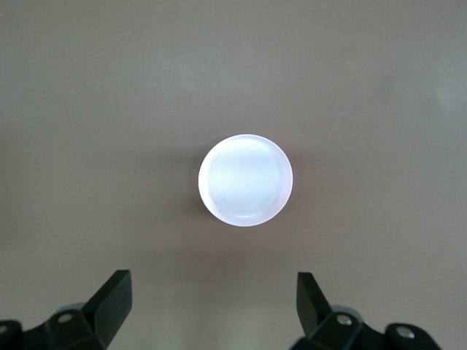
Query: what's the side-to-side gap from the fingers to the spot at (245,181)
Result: 35 mm to the right, more or less.
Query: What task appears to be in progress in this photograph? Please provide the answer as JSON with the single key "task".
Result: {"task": "positioning an open gripper near a round object, possibly to pick it up"}
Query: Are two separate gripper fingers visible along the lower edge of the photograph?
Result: Yes, two separate gripper fingers are visible along the lower edge.
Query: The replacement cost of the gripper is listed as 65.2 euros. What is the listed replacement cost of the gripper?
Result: The listed replacement cost of the gripper is 65.2 euros.
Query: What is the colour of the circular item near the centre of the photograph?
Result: Bright white
